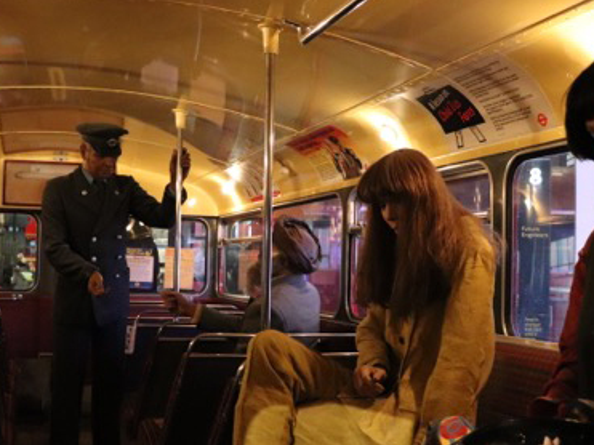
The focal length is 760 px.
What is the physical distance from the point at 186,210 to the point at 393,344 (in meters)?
6.51

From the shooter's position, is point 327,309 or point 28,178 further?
point 28,178

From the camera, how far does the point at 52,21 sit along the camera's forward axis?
157 inches

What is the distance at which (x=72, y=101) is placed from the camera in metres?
5.85

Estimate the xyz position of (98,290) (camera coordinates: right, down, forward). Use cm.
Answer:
(-99, 34, 371)

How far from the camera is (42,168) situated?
26.6 ft

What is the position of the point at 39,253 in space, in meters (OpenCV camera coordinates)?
(-2.91, 0.35, 8.32)

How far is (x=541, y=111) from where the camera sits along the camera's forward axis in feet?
12.6

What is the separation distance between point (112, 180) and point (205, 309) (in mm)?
954

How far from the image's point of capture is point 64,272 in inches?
150

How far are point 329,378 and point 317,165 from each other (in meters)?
3.80

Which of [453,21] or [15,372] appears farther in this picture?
[15,372]

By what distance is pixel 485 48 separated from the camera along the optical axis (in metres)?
3.76

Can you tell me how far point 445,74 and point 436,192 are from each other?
5.78 ft

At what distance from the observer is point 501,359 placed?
3842mm

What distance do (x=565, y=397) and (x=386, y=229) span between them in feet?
3.52

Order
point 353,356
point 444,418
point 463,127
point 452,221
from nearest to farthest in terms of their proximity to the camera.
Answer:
point 444,418 < point 452,221 < point 353,356 < point 463,127

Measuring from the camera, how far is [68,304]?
390 centimetres

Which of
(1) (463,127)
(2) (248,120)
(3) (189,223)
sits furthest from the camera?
(3) (189,223)

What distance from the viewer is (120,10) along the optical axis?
3.77 m

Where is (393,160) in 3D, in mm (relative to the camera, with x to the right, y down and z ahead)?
(338, -218, 2721)

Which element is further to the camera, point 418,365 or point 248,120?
point 248,120

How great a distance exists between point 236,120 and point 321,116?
801mm
